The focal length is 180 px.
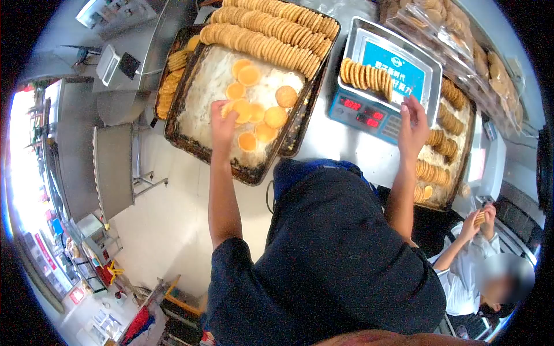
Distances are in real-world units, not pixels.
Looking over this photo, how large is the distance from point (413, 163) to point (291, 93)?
384 mm

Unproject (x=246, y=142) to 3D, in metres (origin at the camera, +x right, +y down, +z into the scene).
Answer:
(-0.102, -0.086, 0.552)

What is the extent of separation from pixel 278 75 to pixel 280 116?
0.131 meters

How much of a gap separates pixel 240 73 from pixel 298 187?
38.8 centimetres

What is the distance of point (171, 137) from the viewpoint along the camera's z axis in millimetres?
560

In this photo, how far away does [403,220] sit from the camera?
360mm

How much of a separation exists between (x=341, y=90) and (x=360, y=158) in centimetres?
27.0

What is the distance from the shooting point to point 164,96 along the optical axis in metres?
0.527

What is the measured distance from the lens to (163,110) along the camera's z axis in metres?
0.553

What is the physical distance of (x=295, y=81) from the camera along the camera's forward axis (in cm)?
49.0

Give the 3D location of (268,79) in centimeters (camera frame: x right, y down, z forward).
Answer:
(-3.1, -27.7, 49.9)

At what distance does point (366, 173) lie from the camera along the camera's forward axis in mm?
636

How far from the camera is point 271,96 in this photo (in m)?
0.512

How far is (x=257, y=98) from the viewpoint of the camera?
0.518 meters

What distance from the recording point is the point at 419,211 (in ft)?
1.911

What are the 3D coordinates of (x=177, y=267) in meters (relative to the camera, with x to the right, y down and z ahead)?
(-1.582, 1.526, 2.155)

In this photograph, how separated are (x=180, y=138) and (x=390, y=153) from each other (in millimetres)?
804

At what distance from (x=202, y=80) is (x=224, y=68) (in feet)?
0.278
